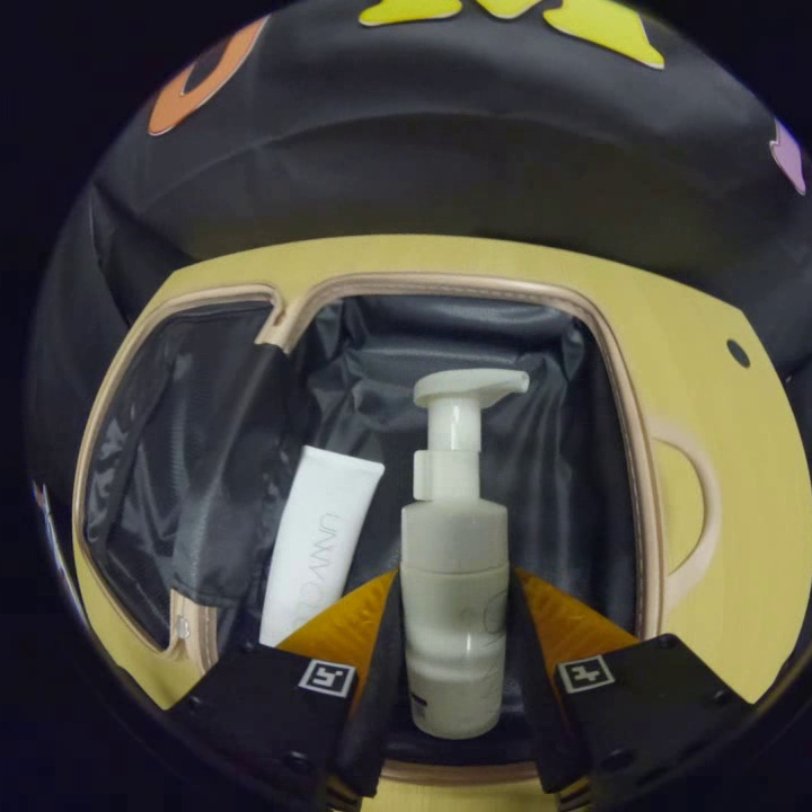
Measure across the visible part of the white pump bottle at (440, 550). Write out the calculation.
True size ≈ 3.7 cm
Endpoints: (401, 547), (509, 556)
Size in the image = √((509 − 401)² + (556 − 547)²) = 108 px
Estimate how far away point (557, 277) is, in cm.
37.8
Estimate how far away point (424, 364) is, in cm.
31.8
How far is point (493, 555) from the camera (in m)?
0.119
